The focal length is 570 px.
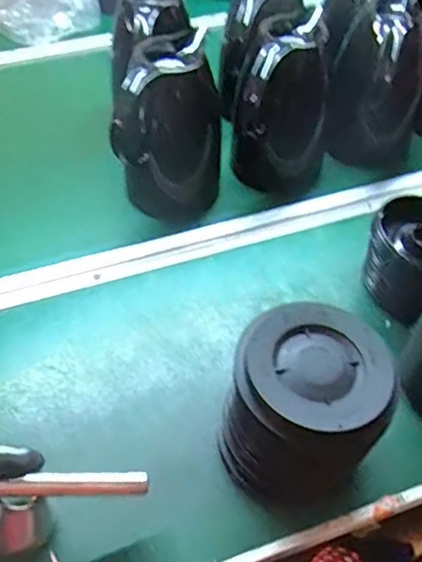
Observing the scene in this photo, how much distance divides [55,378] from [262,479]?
231 millimetres

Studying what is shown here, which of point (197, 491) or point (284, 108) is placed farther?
point (284, 108)

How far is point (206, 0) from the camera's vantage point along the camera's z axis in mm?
1162

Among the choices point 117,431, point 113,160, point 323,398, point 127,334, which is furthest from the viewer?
point 113,160

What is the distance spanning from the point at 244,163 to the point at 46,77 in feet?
1.439

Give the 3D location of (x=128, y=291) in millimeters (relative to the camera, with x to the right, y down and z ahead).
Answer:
(-97, 12, 660)

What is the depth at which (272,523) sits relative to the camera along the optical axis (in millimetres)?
500

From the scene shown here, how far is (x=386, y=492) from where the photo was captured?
1.686 feet

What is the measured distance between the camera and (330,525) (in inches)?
19.76

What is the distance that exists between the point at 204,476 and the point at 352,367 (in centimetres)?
17.3

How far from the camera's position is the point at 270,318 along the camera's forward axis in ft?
1.517

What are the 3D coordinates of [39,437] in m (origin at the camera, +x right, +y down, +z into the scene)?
(-0.165, 0.151, 0.544)

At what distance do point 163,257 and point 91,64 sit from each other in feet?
1.557

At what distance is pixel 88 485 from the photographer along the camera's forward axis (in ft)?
1.486

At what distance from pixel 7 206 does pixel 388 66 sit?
59.1 centimetres

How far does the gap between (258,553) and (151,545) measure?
89 mm

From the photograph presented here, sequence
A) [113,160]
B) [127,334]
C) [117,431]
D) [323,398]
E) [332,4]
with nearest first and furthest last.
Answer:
[323,398]
[117,431]
[127,334]
[332,4]
[113,160]

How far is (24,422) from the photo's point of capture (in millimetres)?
552

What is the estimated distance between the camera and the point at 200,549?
19.22 inches

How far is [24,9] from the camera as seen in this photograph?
3.480ft

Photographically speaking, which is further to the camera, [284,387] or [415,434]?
[415,434]

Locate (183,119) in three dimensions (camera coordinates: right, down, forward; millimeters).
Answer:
(-37, -212, 740)

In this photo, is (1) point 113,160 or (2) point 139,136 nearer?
(2) point 139,136
